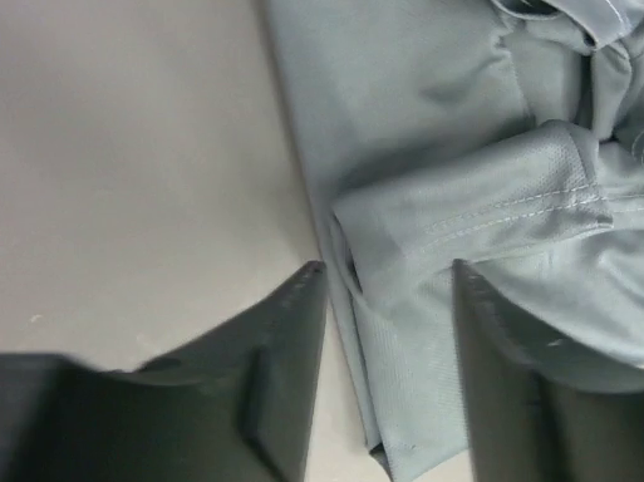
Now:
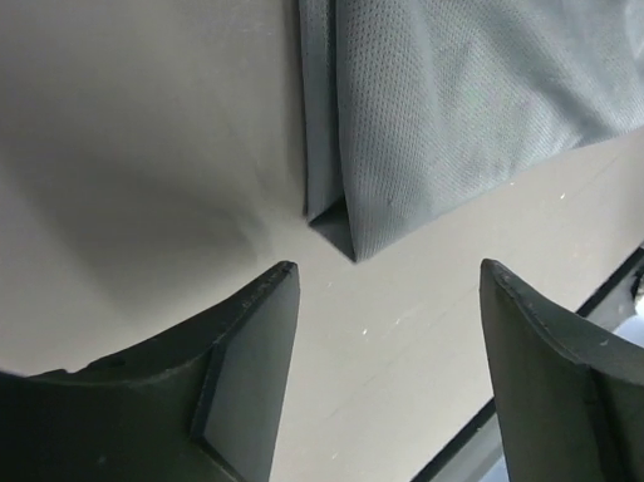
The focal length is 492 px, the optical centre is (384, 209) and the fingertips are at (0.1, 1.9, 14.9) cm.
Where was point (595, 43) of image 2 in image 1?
[594, 301]
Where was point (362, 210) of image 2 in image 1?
[394, 449]
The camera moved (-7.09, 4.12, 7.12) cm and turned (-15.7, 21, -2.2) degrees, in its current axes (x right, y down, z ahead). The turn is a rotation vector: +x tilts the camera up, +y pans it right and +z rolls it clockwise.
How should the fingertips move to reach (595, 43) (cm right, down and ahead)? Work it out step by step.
Same point in image 1: (594, 301)
Lens distortion: small
With the camera's turn undone = (594, 301) rotated by (15.7, -21, 2.2) degrees = (399, 166)
Disparity in x = 399 − 595 = -196 px
Pixels from centre = 399 − 384 = 15 px
Depth = (focal length × move right − pixels from centre × move ahead) / disparity = (492 × (-7.09) − 15 × 7.12) / (-196) = (-3488.28 − 106.8) / (-196) = -3595.08 / (-196) = 18.3 cm
Right of the camera = (x − centre x) × depth / focal length = (595 − 384) × 18.3 / 492 = 7.8 cm
Down from the camera = (y − centre y) × depth / focal length = (43 − 209) × 18.3 / 492 = -6.2 cm
From the fingertips = (right, down, depth) − fingertips = (7.8, -6.2, 18.3) − (0.1, 1.9, 14.9) = (7.7, -8.1, 3.4) cm
Between the fingers? no
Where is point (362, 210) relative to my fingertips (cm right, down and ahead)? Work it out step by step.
Same point in image 1: (394, 449)
Lens distortion: small
With the camera's turn undone = (394, 449) rotated by (15.7, -21, 2.2) degrees = (206, 303)
Disparity in x = 206 − 362 = -156 px
Pixels from centre = 206 − 384 = -178 px
Depth = (focal length × move right − pixels from centre × move ahead) / disparity = (492 × (-7.09) − (-178) × 7.12) / (-156) = (-3488.28 − (-1267.36)) / (-156) = -2220.92 / (-156) = 14.2 cm
Right of the camera = (x − centre x) × depth / focal length = (362 − 384) × 14.2 / 492 = -0.6 cm
Down from the camera = (y − centre y) × depth / focal length = (210 − 209) × 14.2 / 492 = 0.0 cm
From the fingertips = (right, down, depth) − fingertips = (-0.6, 0.0, 14.2) − (0.1, 1.9, 14.9) = (-0.7, -1.9, -0.7) cm
Between the fingers? maybe
